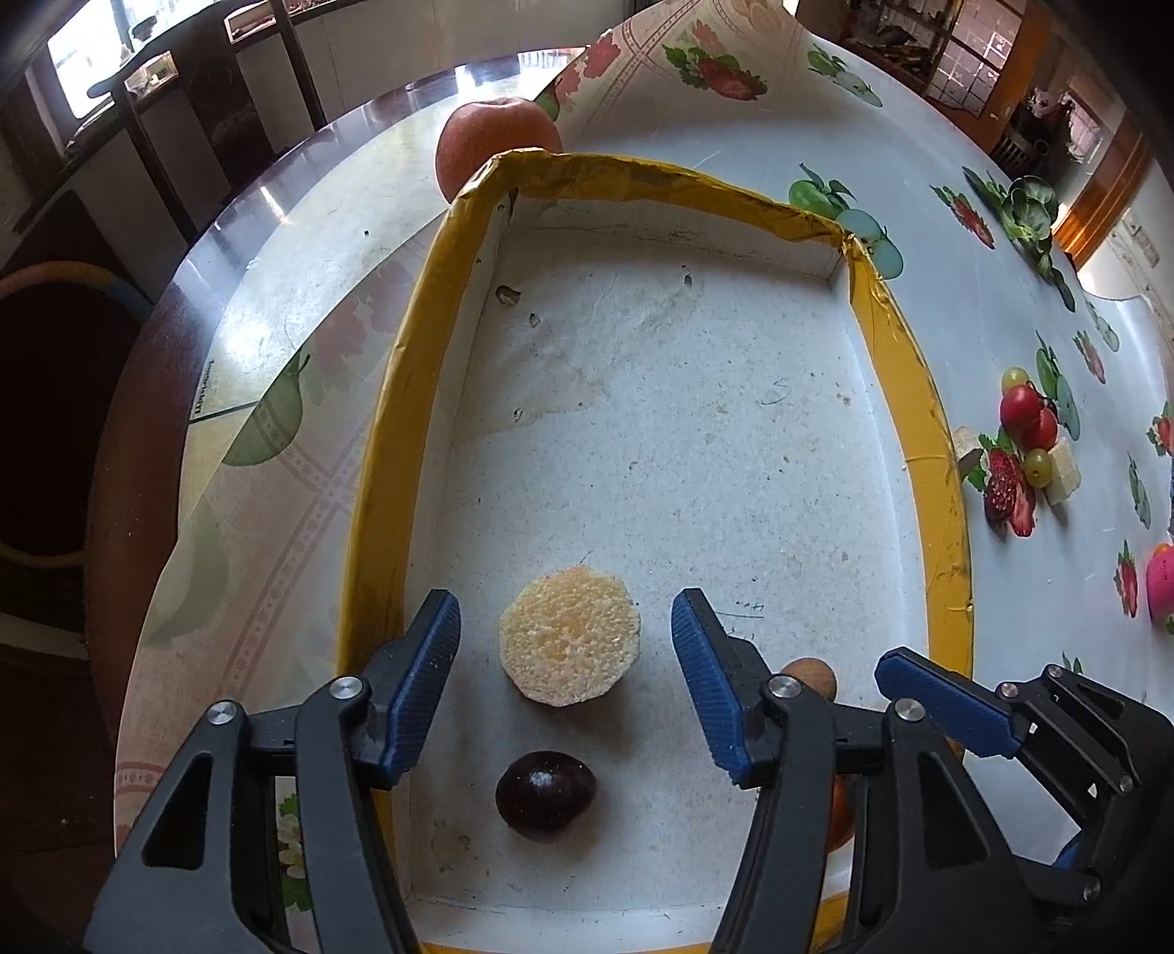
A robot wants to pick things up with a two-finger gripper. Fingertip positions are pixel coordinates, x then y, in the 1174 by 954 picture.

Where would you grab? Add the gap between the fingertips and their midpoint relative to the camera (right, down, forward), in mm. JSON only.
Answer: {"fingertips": [[463, 780], [628, 785]], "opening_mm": 49, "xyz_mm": [-6, 90, 112]}

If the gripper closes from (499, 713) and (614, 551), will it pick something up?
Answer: Yes

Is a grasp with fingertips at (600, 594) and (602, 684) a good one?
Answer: No

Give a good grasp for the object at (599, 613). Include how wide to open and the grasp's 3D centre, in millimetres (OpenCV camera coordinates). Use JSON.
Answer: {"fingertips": [[508, 565], [625, 708]], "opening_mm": 56, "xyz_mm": [0, 46, 128]}

